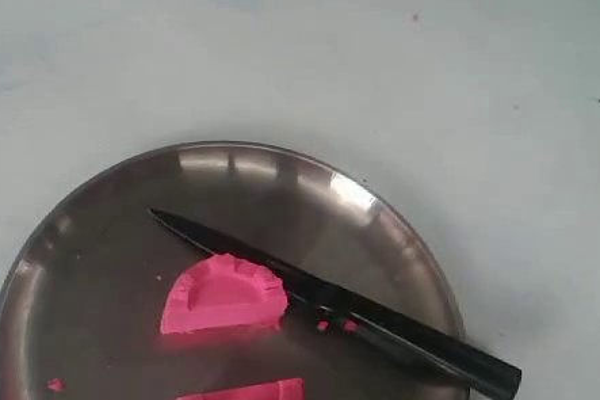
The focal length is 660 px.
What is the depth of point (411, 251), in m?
0.406
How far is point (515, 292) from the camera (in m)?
0.417
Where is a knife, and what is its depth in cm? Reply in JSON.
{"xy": [390, 330], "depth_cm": 37.8}
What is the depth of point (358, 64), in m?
0.482
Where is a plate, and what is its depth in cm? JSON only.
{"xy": [92, 275], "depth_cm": 38.4}
